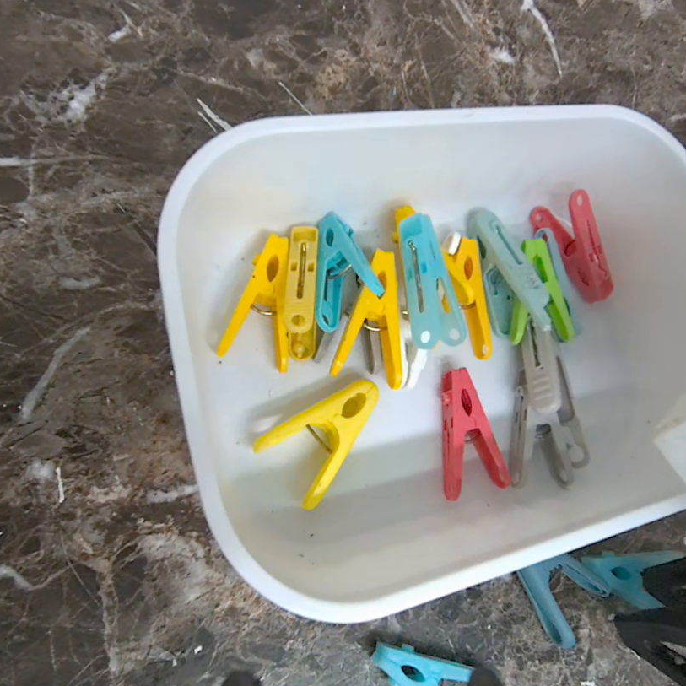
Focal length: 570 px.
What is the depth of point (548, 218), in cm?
30.5
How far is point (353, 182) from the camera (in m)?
0.243
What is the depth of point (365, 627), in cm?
24.1
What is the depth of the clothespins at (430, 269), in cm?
23.2
